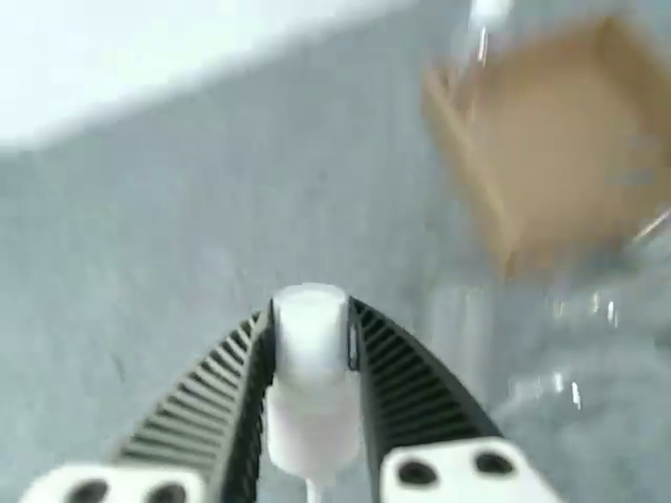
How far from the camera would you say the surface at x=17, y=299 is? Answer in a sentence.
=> The image puts the surface at x=17, y=299 at a depth of 385 mm.
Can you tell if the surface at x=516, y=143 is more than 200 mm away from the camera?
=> Yes.
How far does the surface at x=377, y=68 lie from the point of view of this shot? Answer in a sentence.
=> Seen from the camera, the surface at x=377, y=68 lies at a depth of 463 mm.
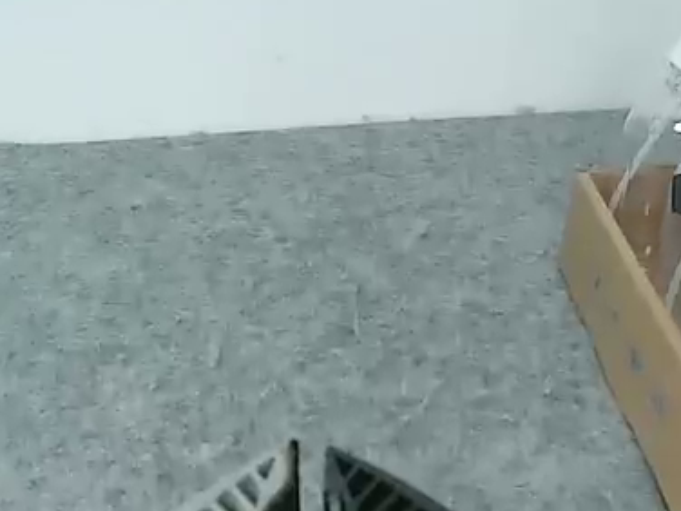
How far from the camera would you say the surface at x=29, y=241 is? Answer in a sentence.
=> The image puts the surface at x=29, y=241 at a depth of 375 mm.
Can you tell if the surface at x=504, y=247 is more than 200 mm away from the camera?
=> Yes.
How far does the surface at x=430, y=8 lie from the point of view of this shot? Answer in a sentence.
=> Seen from the camera, the surface at x=430, y=8 lies at a depth of 471 mm.
